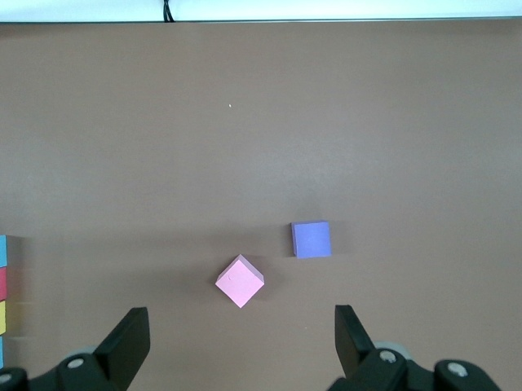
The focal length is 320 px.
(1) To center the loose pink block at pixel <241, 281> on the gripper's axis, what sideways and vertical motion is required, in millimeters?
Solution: left by 24 mm, then down by 130 mm
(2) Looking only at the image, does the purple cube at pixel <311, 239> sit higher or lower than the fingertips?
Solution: higher
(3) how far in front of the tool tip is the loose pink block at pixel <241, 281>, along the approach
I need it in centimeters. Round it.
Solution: 37 cm
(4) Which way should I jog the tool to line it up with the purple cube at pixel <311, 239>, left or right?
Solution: right
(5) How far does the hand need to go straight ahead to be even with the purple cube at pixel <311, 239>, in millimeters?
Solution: 376 mm
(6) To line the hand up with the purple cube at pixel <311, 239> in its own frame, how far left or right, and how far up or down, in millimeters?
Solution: right by 99 mm, then down by 59 mm
